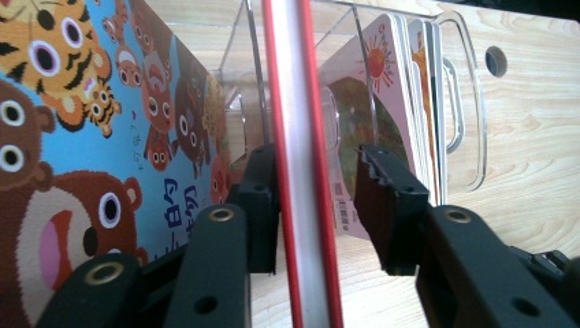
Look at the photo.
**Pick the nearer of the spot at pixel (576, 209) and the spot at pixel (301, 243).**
the spot at pixel (301, 243)

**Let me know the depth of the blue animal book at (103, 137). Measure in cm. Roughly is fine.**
about 9 centimetres

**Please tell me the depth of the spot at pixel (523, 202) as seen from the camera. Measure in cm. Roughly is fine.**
about 45 centimetres

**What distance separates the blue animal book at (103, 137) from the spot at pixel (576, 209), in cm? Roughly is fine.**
about 68 centimetres

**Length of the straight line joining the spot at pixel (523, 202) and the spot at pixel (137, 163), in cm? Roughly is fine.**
about 54 centimetres

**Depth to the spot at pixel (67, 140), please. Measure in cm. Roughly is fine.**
about 8 centimetres

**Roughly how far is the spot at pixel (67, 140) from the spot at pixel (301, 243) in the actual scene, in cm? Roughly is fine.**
about 7 centimetres

